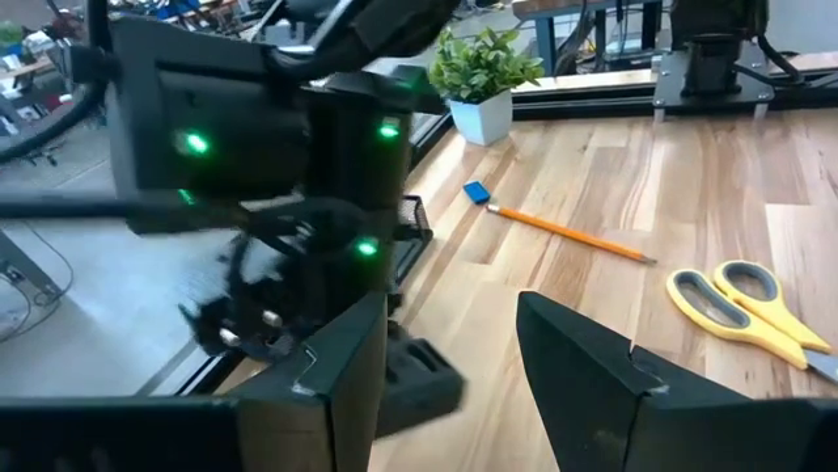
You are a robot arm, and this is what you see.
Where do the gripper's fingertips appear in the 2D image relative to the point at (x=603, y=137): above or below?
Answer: below
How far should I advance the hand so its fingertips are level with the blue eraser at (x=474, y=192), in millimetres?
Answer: 408 millimetres
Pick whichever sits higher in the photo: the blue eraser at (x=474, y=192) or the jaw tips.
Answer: the blue eraser at (x=474, y=192)
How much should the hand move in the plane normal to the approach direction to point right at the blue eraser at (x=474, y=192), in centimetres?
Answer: right: 5.2 centimetres and down: 6.7 centimetres
